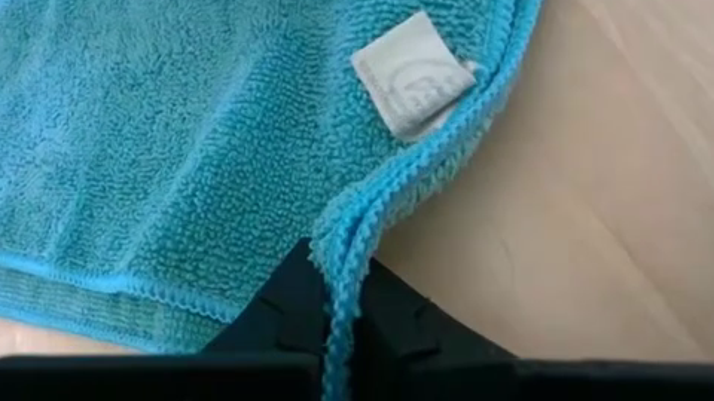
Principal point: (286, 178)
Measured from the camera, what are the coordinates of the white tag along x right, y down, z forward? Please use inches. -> 1.1, -0.9, 4.2
